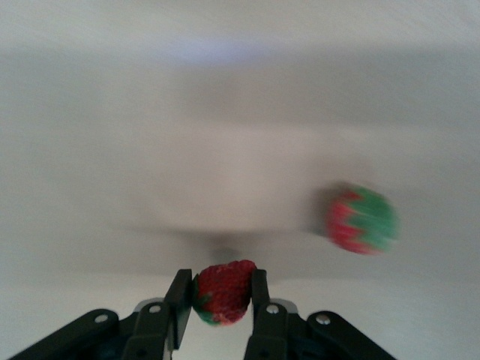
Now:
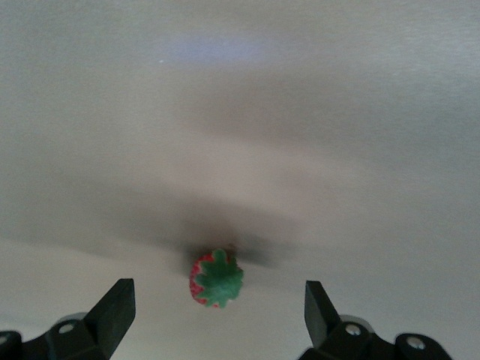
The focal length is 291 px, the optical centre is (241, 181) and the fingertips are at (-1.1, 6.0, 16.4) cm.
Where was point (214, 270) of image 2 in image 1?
[366, 206]
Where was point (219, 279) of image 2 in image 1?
[375, 214]
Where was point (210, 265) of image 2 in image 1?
[359, 201]
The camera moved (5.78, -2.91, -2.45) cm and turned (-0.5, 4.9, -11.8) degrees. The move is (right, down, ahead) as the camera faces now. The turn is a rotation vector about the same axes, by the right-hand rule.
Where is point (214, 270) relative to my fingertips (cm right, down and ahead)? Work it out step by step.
Match in image 1: (366, 206)
Lens distortion: small
With the camera's turn undone = (366, 206) rotated by (0.5, -4.9, 11.8) degrees = (330, 224)
Disparity in x = 330 - 214 = 116 px
Pixels from centre = 330 - 241 = 89 px
Depth = (focal length * move right - pixels from centre * move ahead) / disparity = (291 * 5.78 - 89 * (-2.45)) / 116 = (1681.98 - (-218.05)) / 116 = 1900.03 / 116 = 16.4 cm
Right of the camera = (x - centre x) * depth / focal length = (214 - 241) * 16.4 / 291 = -1.5 cm
Down from the camera = (y - centre y) * depth / focal length = (270 - 181) * 16.4 / 291 = 5.0 cm
From the fingertips = (right, down, depth) - fingertips = (-1.5, 5.0, 16.4) - (-1.1, 6.0, 16.4) = (-0.4, -1.0, 0.0) cm
Would the fingertips close on that exact spot? yes
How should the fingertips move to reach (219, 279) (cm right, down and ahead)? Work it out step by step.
Match in image 1: (375, 214)
Lens distortion: small
With the camera's turn undone = (375, 214) rotated by (0.5, -4.9, 11.8) degrees = (337, 234)
Disparity in x = 337 - 219 = 118 px
Pixels from centre = 337 - 241 = 96 px
Depth = (focal length * move right - pixels from centre * move ahead) / disparity = (291 * 5.78 - 96 * (-2.45)) / 118 = (1681.98 - (-235.2)) / 118 = 1917.18 / 118 = 16.2 cm
Right of the camera = (x - centre x) * depth / focal length = (219 - 241) * 16.2 / 291 = -1.2 cm
Down from the camera = (y - centre y) * depth / focal length = (279 - 181) * 16.2 / 291 = 5.5 cm
From the fingertips = (right, down, depth) - fingertips = (-1.2, 5.5, 16.2) - (-1.1, 6.0, 16.4) = (-0.1, -0.5, -0.2) cm
Would the fingertips close on that exact spot? yes
